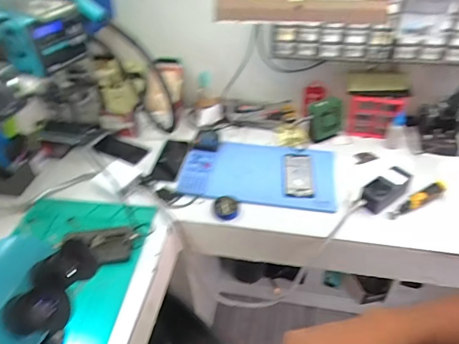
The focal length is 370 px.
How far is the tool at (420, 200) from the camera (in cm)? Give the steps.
Edges: (388, 216), (445, 185)
Physical span across the view ≈ 15.0 cm
Span in pixels = √((445 - 388)² + (216 - 185)²) = 65 px
Distance from the camera = focal length · physical span / span in pixels = 370 · 15.0 / 65 = 85.4 cm
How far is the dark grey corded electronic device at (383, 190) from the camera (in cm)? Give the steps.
Edges: (364, 207), (409, 173)
Physical span across the view ≈ 13.3 cm
Span in pixels = √((409 - 364)² + (207 - 173)²) = 56 px
Distance from the camera = focal length · physical span / span in pixels = 370 · 13.3 / 56 = 87.9 cm
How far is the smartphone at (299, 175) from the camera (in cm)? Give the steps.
Edges: (299, 154), (299, 197)
Physical span across the view ≈ 10.9 cm
Span in pixels = 197 - 154 = 43 px
Distance from the camera = focal length · physical span / span in pixels = 370 · 10.9 / 43 = 93.8 cm
